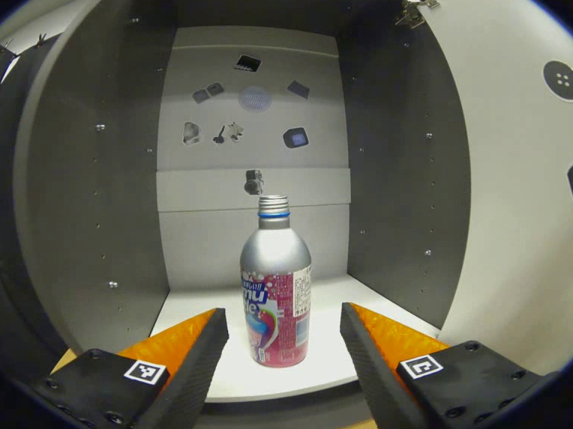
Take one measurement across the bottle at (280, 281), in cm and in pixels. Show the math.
Real span: about 5.7 cm
Opposite edges: (241, 281), (310, 281)
Span in pixels = 310 - 241 = 69 px
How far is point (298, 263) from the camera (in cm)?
18.2
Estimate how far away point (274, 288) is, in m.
0.179
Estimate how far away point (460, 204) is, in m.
0.206
